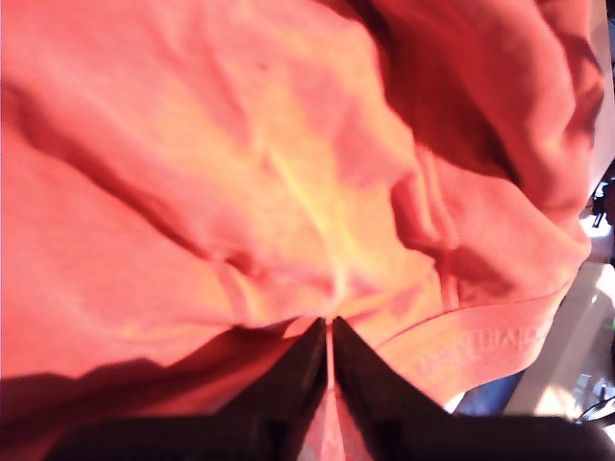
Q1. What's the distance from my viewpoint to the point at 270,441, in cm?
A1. 6.3 centimeters

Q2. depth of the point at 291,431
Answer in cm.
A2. 7.6 centimeters

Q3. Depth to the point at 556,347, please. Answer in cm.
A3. 35.8 centimeters

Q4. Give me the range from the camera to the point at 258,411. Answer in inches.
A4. 3.1 inches

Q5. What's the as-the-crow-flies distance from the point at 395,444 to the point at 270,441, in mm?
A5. 18 millimeters

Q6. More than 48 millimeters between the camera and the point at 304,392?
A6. Yes

